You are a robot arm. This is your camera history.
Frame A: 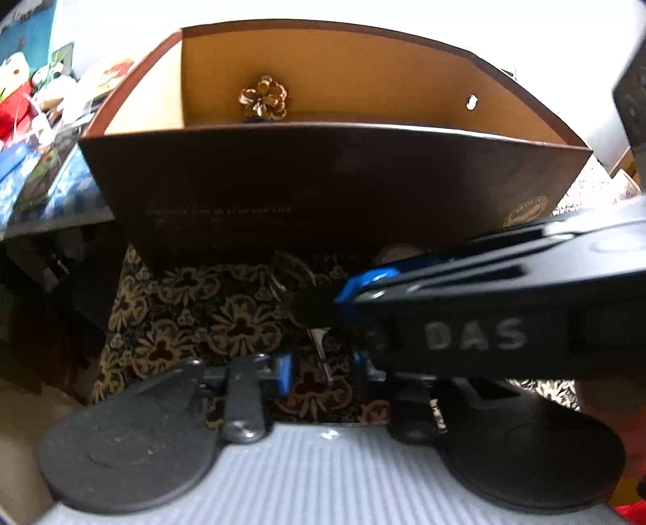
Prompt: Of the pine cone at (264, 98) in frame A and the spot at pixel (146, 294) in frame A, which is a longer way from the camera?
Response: The pine cone at (264, 98) in frame A

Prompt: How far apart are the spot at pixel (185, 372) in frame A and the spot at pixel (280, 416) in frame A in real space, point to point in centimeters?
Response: 7.7 cm

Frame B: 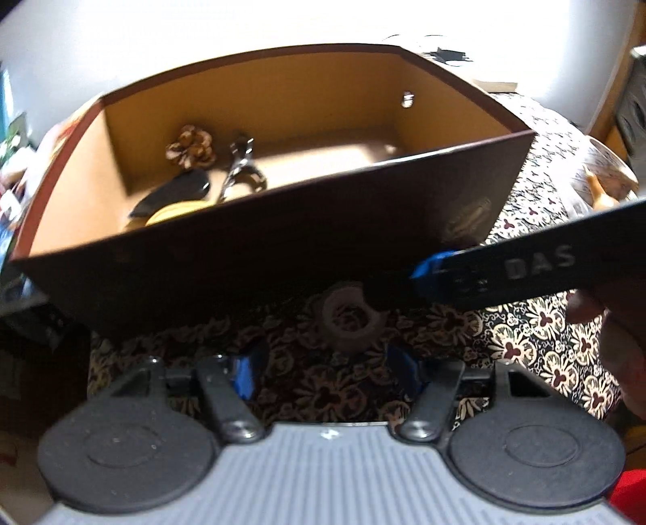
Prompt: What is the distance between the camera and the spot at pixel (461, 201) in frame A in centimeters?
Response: 16.1 cm

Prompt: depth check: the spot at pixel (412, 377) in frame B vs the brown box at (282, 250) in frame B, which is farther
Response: The brown box at (282, 250) in frame B

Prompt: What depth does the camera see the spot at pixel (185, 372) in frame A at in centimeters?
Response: 8.4 cm

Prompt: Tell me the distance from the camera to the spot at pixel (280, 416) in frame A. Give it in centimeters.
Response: 14.3 cm

